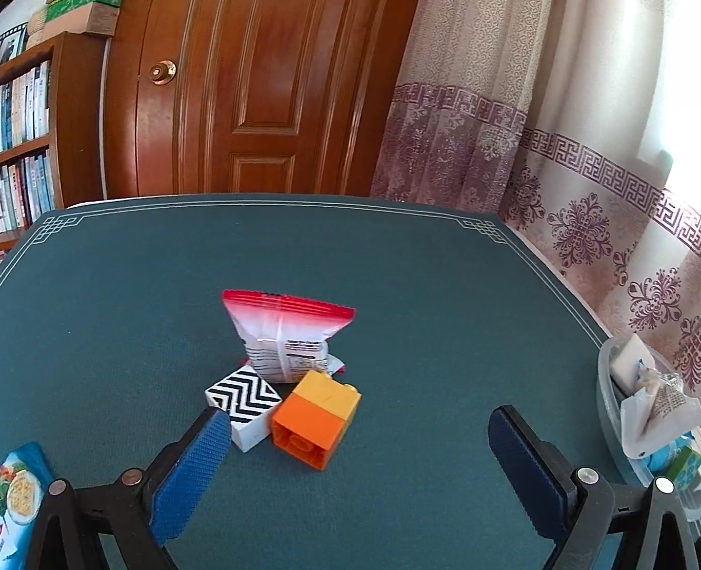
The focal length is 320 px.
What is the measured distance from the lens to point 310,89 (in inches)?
28.13

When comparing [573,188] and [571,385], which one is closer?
[571,385]

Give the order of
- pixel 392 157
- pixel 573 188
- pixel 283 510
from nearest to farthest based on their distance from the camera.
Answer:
1. pixel 283 510
2. pixel 573 188
3. pixel 392 157

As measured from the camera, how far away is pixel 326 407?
142 mm

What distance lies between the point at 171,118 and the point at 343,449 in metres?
0.859

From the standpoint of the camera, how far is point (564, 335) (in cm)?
27.6

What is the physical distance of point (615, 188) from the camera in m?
0.357

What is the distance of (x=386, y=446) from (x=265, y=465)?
0.223 ft

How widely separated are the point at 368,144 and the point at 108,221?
71.7 cm

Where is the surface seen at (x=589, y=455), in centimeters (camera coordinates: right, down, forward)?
(18.1, 12.4, 16.1)

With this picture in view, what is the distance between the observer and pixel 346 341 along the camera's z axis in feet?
0.722

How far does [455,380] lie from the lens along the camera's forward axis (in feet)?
0.679

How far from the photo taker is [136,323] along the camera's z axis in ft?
0.628

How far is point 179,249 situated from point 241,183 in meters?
0.608

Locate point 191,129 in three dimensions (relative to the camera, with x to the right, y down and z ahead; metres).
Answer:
(-0.415, -0.417, 0.680)

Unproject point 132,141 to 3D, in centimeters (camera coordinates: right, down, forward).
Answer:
(-59.2, -40.8, 64.6)

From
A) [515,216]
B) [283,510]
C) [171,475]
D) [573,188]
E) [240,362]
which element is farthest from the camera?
[515,216]

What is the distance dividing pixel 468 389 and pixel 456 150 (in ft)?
1.373

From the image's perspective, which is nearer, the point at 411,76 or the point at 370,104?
the point at 411,76

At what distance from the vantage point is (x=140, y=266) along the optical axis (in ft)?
0.793

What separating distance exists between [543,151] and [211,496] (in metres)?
0.642

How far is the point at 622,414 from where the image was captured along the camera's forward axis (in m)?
0.154
